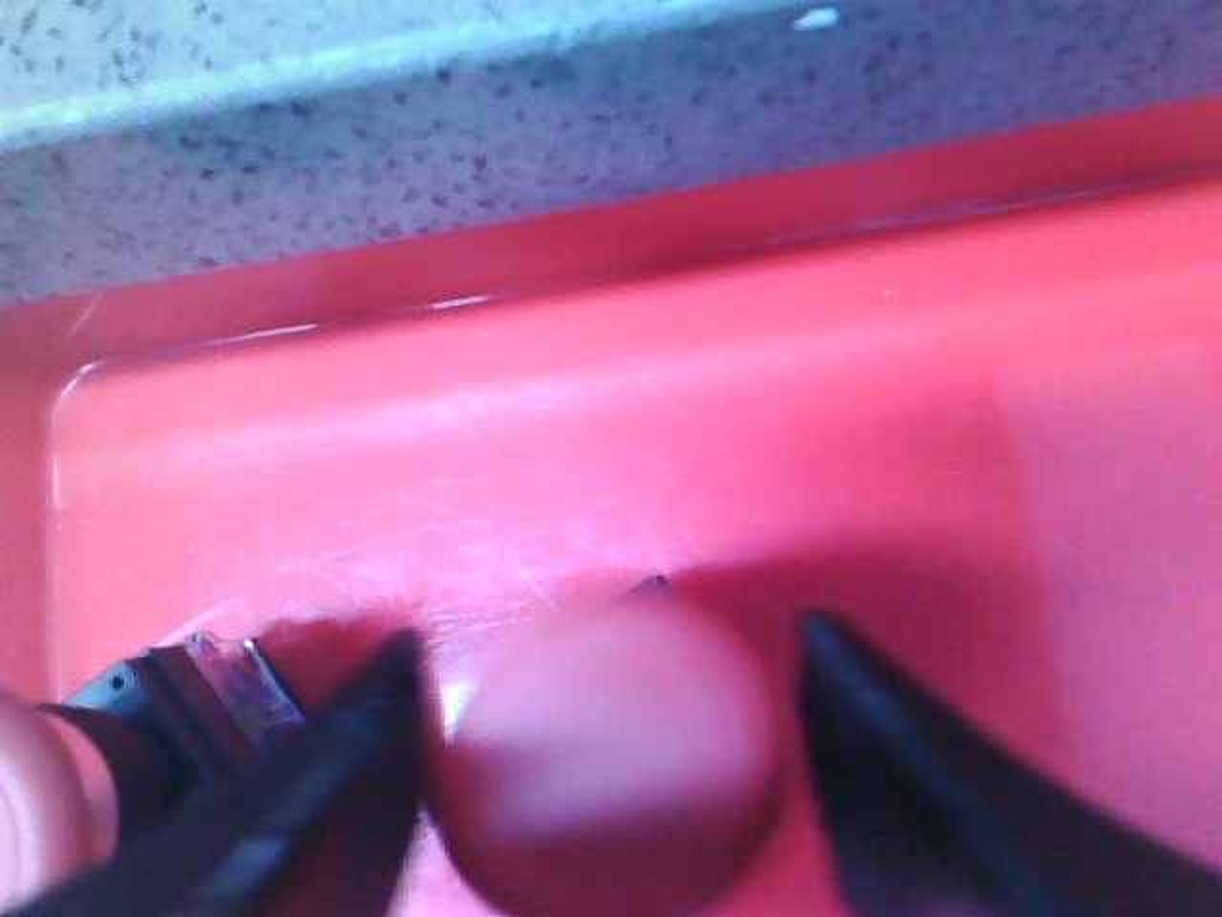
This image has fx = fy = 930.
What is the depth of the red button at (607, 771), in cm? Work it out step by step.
Real size ≈ 3.7 cm
Opposite edges: (442, 837), (777, 704)
Size in the image = √((777 - 442)² + (837 - 704)²) = 360 px
Depth = focal length × real size / size in the image = 930 × 3.7 / 360 = 9.6 cm
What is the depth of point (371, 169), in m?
0.13
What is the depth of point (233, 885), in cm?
6.5
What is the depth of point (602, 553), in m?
0.17
